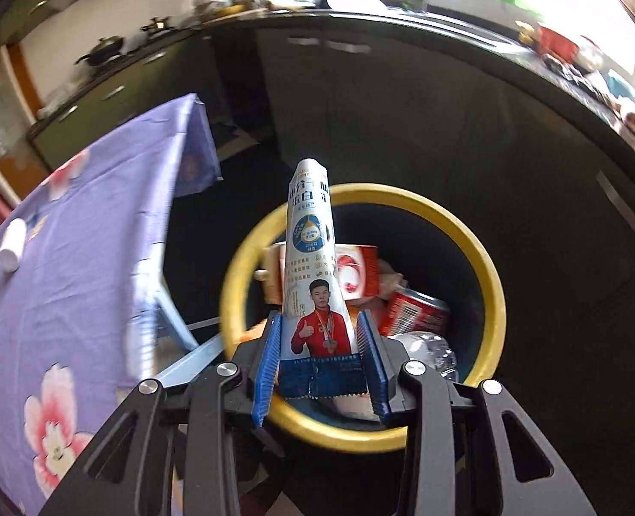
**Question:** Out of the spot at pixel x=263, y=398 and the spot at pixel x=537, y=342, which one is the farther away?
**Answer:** the spot at pixel x=537, y=342

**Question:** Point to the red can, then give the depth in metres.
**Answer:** x=412, y=316, 0.234 meters

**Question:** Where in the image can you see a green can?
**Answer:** not found

